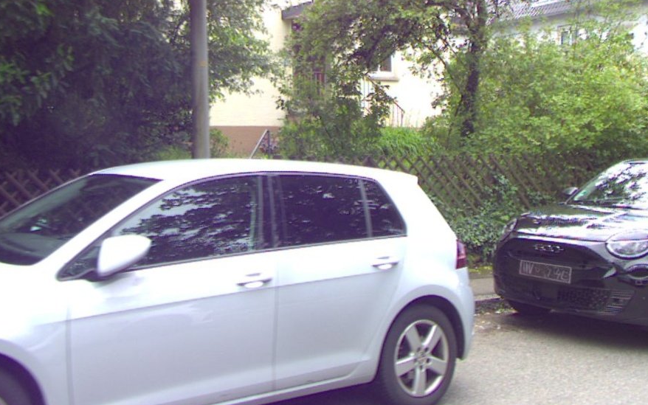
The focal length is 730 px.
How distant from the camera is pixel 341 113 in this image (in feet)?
41.1

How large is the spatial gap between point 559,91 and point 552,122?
0.71 m

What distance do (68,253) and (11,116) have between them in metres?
3.12

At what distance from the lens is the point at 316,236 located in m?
4.00

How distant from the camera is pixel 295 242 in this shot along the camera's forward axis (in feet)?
12.9

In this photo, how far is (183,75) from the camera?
751 centimetres

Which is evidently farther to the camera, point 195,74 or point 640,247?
point 195,74

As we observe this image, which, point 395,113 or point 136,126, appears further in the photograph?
point 395,113

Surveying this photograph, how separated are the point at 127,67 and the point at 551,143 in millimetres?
6581

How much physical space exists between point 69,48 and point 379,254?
403cm

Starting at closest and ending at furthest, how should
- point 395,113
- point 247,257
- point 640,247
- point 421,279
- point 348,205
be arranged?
point 247,257 < point 421,279 < point 348,205 < point 640,247 < point 395,113

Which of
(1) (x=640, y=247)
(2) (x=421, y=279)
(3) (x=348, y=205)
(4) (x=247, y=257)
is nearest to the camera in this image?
(4) (x=247, y=257)

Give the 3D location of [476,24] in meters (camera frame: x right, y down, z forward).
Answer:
(2.29, -2.62, 11.32)

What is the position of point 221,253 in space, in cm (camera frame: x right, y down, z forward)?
(-52, 25, 366)

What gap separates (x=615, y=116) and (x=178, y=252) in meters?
9.05

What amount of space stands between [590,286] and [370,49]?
7.39 meters

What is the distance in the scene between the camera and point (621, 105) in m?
10.7

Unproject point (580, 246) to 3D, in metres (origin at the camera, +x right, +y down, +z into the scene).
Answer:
(2.08, 0.33, 6.31)

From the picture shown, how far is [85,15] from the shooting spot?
5.79 metres

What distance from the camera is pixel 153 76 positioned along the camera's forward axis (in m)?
7.19

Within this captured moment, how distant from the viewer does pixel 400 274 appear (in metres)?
4.33

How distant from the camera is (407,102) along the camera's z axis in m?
21.1

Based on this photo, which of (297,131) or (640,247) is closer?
(640,247)
